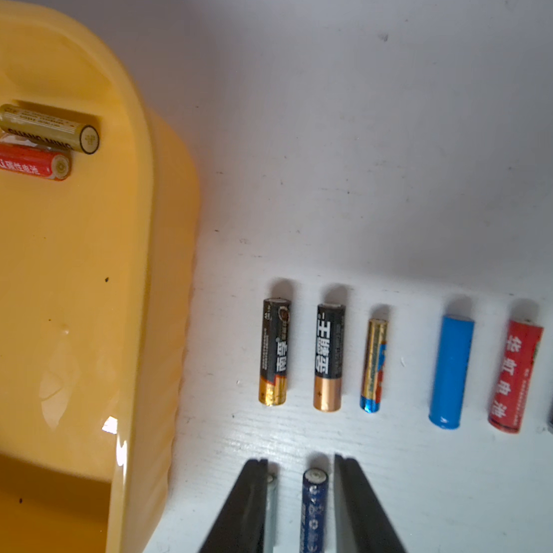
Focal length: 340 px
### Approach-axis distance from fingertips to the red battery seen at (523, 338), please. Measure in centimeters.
About 6.0 centimeters

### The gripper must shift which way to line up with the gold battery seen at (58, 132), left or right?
Left

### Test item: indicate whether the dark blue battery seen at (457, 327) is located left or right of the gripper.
Right

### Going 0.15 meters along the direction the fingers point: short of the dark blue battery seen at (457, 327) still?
No

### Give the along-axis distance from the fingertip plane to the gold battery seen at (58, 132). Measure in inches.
About 4.5 inches

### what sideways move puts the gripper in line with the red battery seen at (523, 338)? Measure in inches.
Right: 3.9 inches

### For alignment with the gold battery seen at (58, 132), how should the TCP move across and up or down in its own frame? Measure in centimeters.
Left: 11.7 centimeters; up: 7.7 centimeters

